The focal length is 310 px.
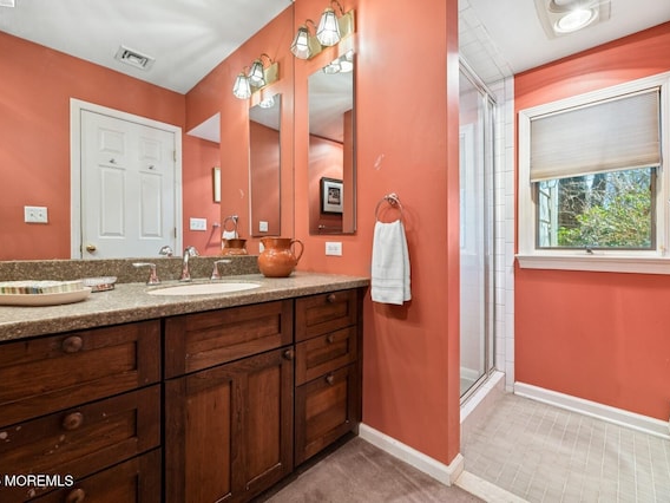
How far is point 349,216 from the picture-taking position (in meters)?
1.76

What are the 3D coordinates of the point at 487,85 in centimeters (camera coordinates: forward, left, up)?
(237, -115, 125)

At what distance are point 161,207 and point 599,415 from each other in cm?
278

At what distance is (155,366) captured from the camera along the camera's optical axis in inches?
36.8

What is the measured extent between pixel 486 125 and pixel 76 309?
99.6 inches

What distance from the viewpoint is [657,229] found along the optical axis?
1.80 meters

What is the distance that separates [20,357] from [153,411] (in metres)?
0.36

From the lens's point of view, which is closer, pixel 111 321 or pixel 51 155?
pixel 111 321

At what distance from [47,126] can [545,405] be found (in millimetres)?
3054

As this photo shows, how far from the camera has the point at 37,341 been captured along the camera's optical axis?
0.75 metres

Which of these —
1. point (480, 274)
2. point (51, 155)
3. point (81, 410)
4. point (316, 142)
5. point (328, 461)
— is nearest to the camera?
point (81, 410)

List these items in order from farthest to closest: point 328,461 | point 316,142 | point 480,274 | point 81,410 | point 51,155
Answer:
point 480,274, point 316,142, point 328,461, point 51,155, point 81,410

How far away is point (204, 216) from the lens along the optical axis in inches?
66.8

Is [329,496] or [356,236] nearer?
[329,496]

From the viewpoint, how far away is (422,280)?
1.48 metres

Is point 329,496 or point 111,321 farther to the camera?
point 329,496

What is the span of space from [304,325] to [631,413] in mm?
2014

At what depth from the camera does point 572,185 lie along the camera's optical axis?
211 cm

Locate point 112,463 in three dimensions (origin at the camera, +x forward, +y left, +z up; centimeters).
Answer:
(87, 61, -58)

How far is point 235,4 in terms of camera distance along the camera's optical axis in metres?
1.80

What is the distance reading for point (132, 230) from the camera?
1433 mm

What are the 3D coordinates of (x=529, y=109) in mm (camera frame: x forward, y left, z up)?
(2207, -1367, 1001)

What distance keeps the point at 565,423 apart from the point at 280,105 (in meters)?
2.66
